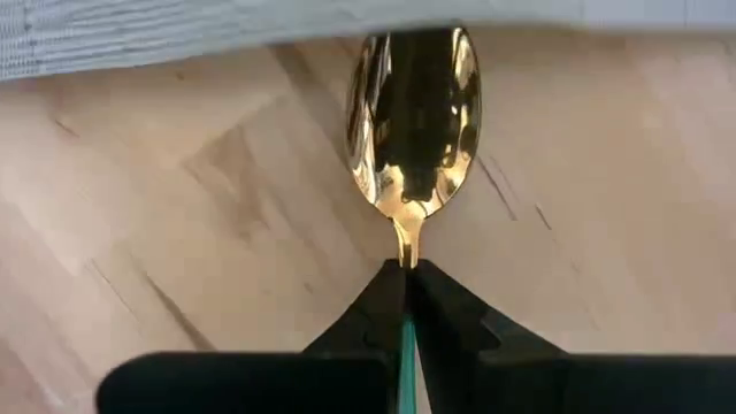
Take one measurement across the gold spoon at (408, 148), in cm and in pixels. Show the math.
Real size ≈ 3.5 cm
Edges: (347, 148), (476, 148)
Size in pixels = 476 - 347 = 129 px
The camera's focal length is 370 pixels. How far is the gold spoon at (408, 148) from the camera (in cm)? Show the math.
Depth = focal length × real size / size in pixels = 370 × 3.5 / 129 = 10.0 cm
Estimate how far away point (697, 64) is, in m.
0.107
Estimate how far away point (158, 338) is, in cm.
11.7
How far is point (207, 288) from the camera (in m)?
0.115
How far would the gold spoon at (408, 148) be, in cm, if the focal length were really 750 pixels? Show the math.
Depth = focal length × real size / size in pixels = 750 × 3.5 / 129 = 20.3 cm
